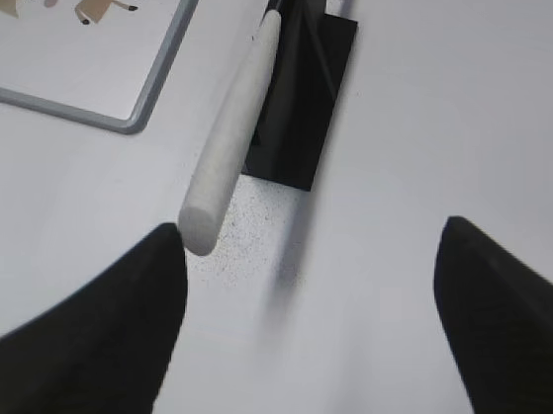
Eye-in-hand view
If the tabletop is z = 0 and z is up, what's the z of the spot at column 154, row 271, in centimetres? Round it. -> 26
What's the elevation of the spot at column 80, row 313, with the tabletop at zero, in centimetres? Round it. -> 27
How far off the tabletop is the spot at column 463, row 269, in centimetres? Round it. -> 25
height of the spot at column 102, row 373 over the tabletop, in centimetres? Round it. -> 27
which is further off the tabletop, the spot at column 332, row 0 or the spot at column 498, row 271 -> spot at column 498, row 271
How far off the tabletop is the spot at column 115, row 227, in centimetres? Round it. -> 0
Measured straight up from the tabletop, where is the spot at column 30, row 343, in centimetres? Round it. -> 28
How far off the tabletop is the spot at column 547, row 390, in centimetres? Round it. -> 28
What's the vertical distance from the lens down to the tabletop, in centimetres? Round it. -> 36
